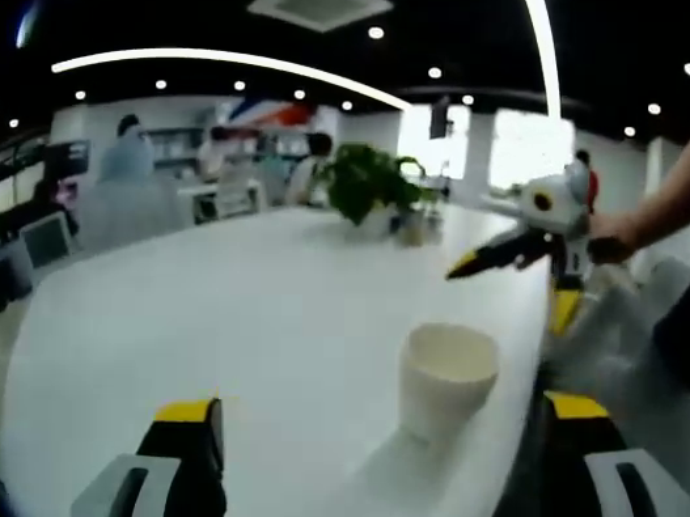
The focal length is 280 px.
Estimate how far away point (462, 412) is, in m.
0.178
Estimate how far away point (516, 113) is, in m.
4.048
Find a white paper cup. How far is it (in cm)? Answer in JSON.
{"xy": [451, 361], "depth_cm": 21.4}
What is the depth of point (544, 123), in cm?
383.0
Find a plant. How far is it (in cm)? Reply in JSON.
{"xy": [363, 178], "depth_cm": 72.8}
